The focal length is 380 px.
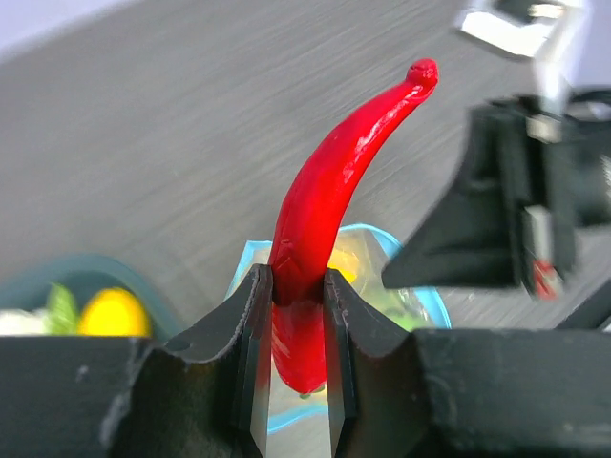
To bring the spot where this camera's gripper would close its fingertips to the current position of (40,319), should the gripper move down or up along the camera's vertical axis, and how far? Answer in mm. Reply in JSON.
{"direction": "down", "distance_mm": 64}

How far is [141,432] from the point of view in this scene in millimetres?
38

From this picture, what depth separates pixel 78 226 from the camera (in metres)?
0.443

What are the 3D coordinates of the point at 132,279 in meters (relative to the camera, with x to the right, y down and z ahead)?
(-0.171, 0.047, 0.366)

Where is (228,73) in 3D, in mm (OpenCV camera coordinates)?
(-108, -219, 519)

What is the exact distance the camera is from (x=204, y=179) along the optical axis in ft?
1.561

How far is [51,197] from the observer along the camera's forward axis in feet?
1.469

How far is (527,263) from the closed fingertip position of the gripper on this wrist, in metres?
0.125

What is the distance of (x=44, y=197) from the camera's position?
0.447 m

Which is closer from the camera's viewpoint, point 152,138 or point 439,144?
point 152,138

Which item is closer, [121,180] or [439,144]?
[121,180]

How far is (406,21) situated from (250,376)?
0.633 meters

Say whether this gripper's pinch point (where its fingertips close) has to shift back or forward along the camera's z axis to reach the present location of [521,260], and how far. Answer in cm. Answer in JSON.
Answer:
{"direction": "forward", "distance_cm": 4.6}

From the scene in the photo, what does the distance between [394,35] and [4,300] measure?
595mm

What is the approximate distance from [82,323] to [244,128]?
0.982 feet

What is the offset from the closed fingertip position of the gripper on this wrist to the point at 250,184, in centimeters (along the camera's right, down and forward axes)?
(-6.8, -7.8, 33.2)

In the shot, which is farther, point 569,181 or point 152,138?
point 152,138

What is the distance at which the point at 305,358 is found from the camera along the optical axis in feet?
0.514

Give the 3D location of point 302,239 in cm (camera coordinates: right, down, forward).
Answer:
(-0.1, 0.3, 12.9)

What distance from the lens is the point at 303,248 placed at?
130mm

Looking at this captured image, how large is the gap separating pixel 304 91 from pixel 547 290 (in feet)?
1.391

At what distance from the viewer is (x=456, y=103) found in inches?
21.65

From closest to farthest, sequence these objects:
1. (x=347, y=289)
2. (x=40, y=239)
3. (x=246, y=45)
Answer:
(x=347, y=289) → (x=40, y=239) → (x=246, y=45)

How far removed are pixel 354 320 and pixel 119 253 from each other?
419mm

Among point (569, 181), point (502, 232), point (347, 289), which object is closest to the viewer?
point (347, 289)

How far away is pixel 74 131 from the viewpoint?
0.473 metres

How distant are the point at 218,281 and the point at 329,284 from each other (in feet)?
1.127
